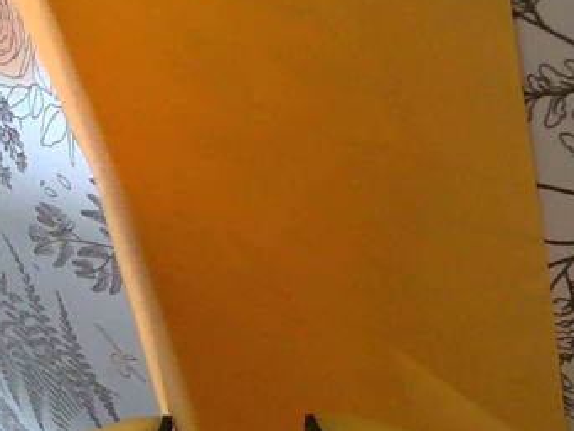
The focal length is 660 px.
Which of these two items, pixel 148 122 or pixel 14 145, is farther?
pixel 14 145

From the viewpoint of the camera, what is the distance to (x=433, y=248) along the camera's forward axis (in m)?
0.092

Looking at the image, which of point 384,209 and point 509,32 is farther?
point 384,209

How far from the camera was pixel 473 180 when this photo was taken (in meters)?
0.083

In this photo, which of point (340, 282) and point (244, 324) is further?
point (244, 324)

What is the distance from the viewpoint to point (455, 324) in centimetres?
9.5

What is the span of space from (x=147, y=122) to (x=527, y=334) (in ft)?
0.237

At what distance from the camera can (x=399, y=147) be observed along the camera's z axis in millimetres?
88

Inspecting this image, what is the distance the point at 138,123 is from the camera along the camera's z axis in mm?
121

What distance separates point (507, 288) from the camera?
8.8cm

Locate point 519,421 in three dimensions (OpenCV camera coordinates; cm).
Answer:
(3.3, 2.9, 9.6)

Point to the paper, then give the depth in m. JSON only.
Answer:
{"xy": [313, 125], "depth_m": 0.095}

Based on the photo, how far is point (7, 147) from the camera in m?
0.173

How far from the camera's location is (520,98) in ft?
0.249

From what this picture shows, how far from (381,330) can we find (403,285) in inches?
0.44

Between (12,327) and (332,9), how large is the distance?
0.201 m

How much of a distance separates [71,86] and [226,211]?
0.044 m

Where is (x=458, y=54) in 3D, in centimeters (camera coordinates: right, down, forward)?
(2.0, -1.9, 7.7)
